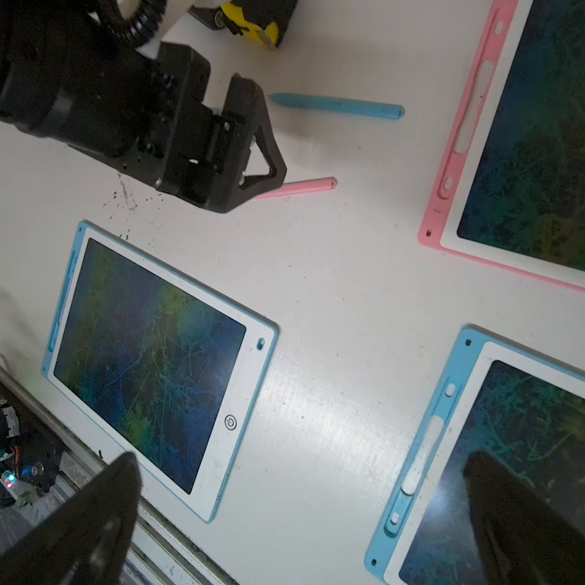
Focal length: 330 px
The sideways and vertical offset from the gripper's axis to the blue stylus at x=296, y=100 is 0.1 in left and 3.8 in up.
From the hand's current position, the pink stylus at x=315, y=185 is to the right.
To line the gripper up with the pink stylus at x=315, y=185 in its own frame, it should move 0.6 in right and 1.5 in up.
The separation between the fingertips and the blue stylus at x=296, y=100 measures 10.9 in.
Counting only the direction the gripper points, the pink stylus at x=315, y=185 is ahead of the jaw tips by 8.6 in.
